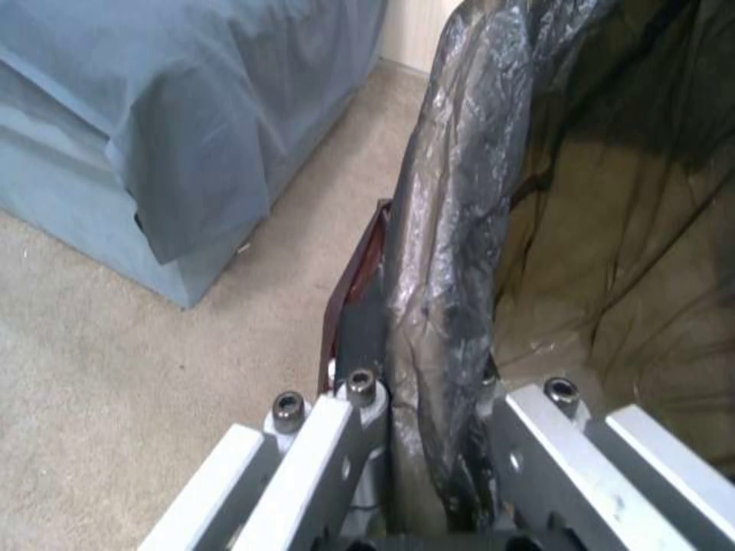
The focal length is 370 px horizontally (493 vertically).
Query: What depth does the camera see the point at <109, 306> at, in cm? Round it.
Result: 51 centimetres
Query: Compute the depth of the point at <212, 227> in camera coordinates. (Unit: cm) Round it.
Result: 42 centimetres
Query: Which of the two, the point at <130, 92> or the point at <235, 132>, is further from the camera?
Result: the point at <235, 132>
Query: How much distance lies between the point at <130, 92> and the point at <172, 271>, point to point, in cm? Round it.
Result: 24 centimetres
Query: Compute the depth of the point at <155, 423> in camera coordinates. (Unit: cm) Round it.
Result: 44 centimetres
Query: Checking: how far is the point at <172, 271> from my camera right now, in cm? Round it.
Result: 48 centimetres
